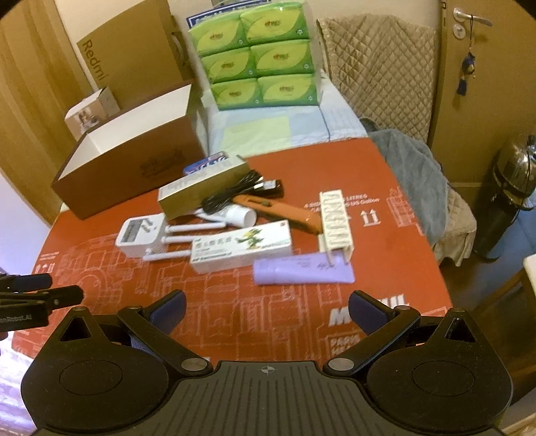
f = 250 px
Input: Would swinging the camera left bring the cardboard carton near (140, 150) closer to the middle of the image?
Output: Yes.
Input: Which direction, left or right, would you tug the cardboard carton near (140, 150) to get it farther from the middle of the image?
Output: Left.
